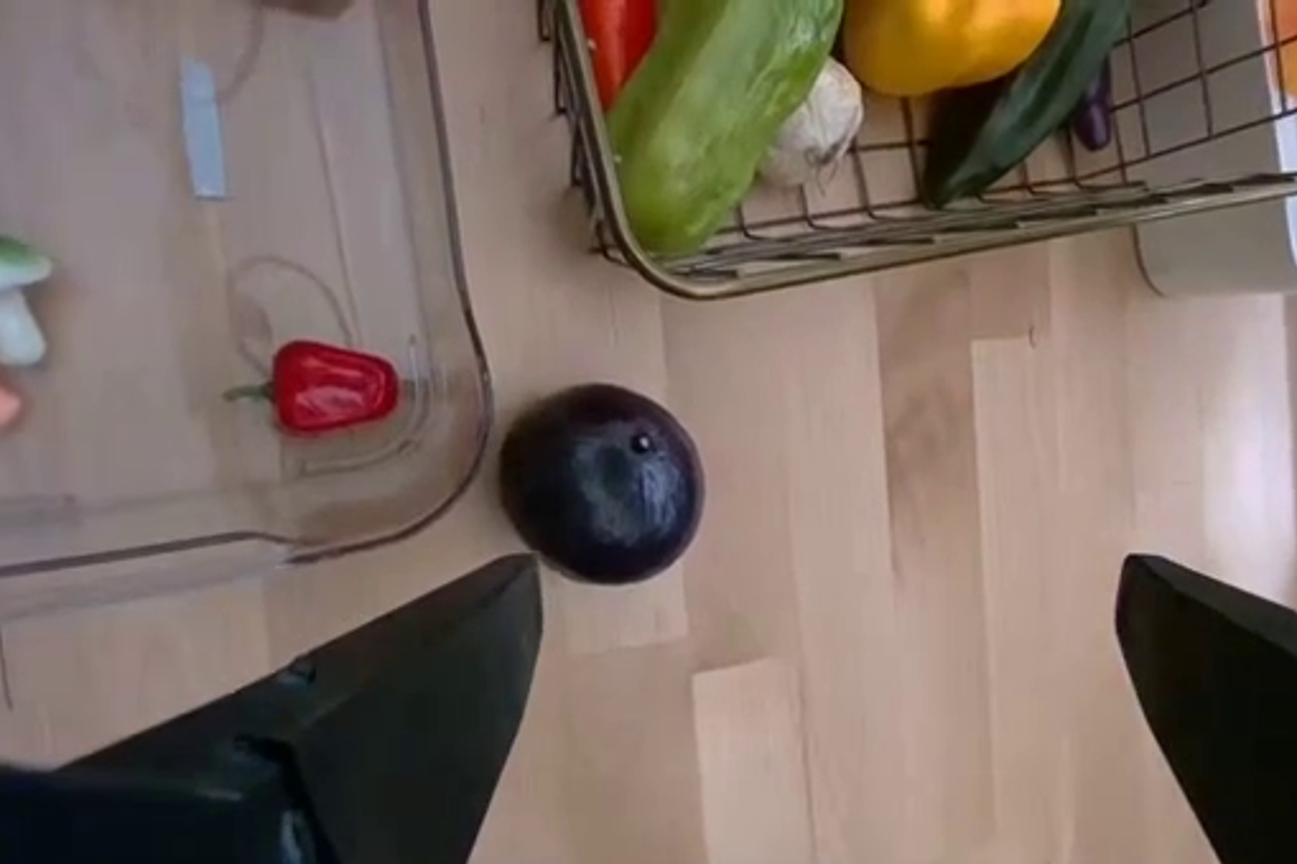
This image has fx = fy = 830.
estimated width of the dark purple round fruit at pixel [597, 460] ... 6 cm.
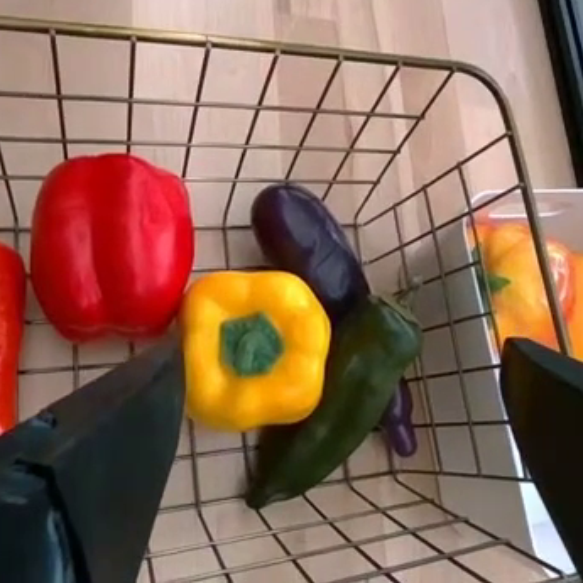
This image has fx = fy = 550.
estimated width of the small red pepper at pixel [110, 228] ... 7 cm.
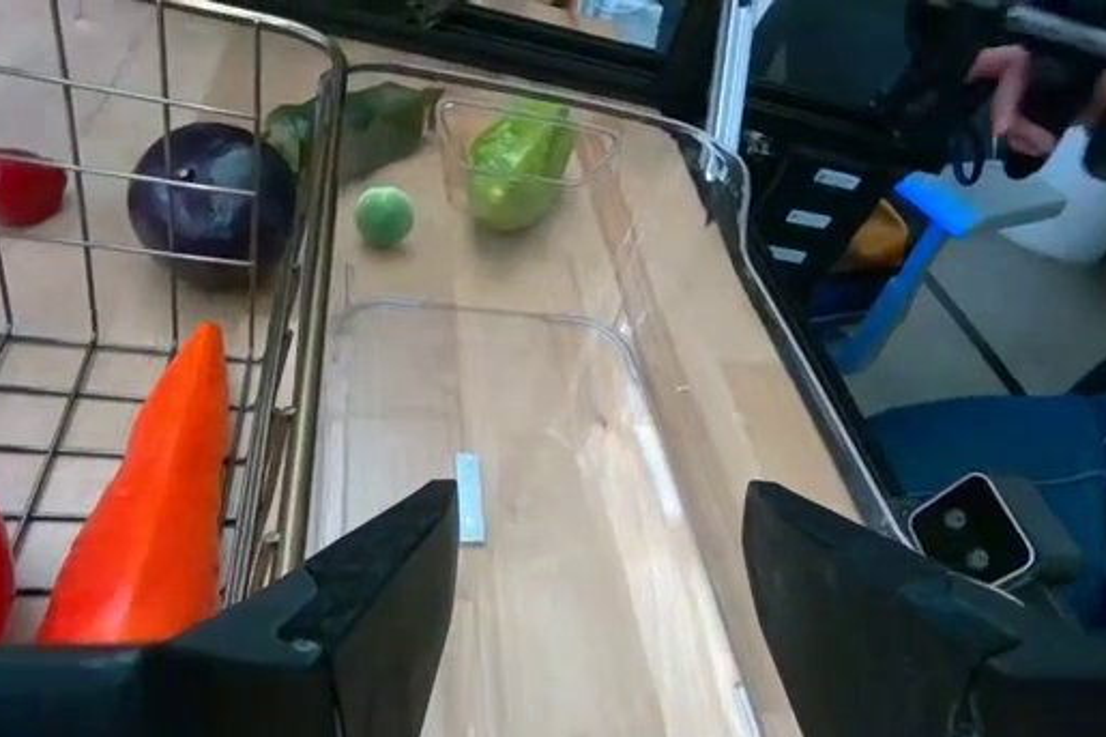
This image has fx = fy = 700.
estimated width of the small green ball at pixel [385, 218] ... 3 cm.
